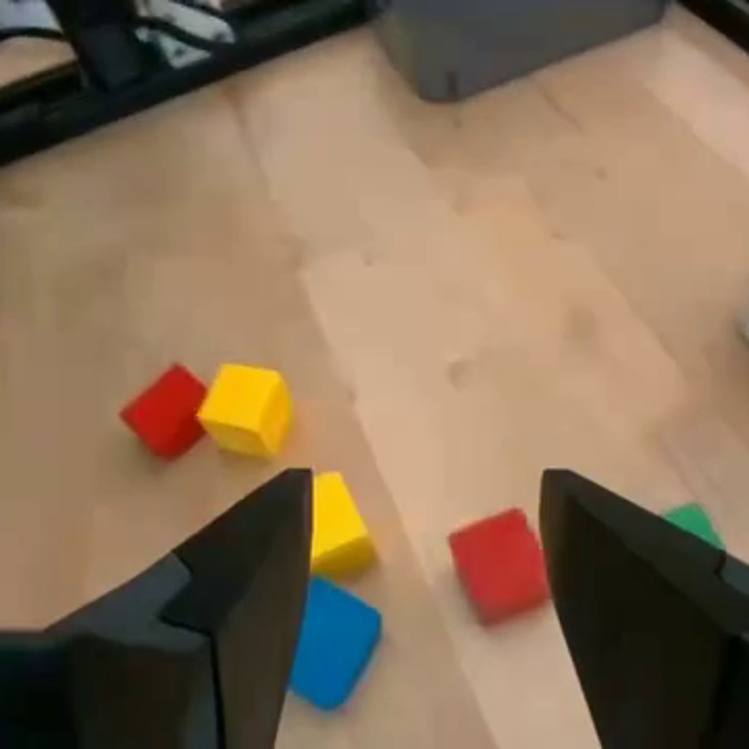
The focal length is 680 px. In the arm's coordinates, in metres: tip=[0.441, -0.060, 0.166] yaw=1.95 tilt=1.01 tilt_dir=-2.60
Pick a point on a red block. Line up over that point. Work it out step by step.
Red block: at (496, 544)
Spot straight below the gripper: (503, 698)
Gap right in the image ≈ 0.005 m
Gap up in the image ≈ 0.045 m
Image right, in the arm's axes = (cos(yaw), sin(yaw)) = (cos(1.95), sin(1.95)) = (-0.370, 0.929)
Image up, in the arm's axes = (-sin(yaw), cos(yaw)) = (-0.929, -0.370)
Move = gap right × image right + gap up × image up = 0.005 × (-0.370, 0.929) + 0.045 × (-0.929, -0.370) = (-0.044, -0.012) m
Goal = tip + move = (0.441, -0.060) + (-0.044, -0.012) = (0.397, -0.072) m
Distance to move = √((-0.044)² + (-0.012)²) = 0.046 m
Lined up already (within 0.02 m)? 0.046 ≥ 0.02, so no
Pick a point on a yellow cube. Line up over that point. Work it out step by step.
Yellow cube: at (246, 404)
Spot straight below the gripper: (503, 698)
Gap right in the image ≈ -0.096 m
Gap up in the image ≈ 0.116 m
Image right, in the arm's axes = (cos(yaw), sin(yaw)) = (cos(1.95), sin(1.95)) = (-0.370, 0.929)
Image up, in the arm's axes = (-sin(yaw), cos(yaw)) = (-0.929, -0.370)
Move = gap right × image right + gap up × image up = -0.096 × (-0.370, 0.929) + 0.116 × (-0.929, -0.370) = (-0.072, -0.132) m
Goal = tip + move = (0.441, -0.060) + (-0.072, -0.132) = (0.369, -0.192) m
Distance to move = √((-0.072)² + (-0.132)²) = 0.150 m
Lined up already (within 0.02 m)? 0.150 ≥ 0.02, so no
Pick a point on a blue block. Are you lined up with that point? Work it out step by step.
Blue block: at (344, 623)
Spot straight below the gripper: (503, 698)
Gap right in the image ≈ -0.053 m
Gap up in the image ≈ 0.023 m
Image right, in the arm's axes = (cos(yaw), sin(yaw)) = (cos(1.95), sin(1.95)) = (-0.370, 0.929)
Image up, in the arm's axes = (-sin(yaw), cos(yaw)) = (-0.929, -0.370)
Move = gap right × image right + gap up × image up = -0.053 × (-0.370, 0.929) + 0.023 × (-0.929, -0.370) = (-0.002, -0.058) m
Goal = tip + move = (0.441, -0.060) + (-0.002, -0.058) = (0.439, -0.118) m
Distance to move = √((-0.002)² + (-0.058)²) = 0.058 m
Lined up (within 0.02 m)? 0.058 ≥ 0.02, so no
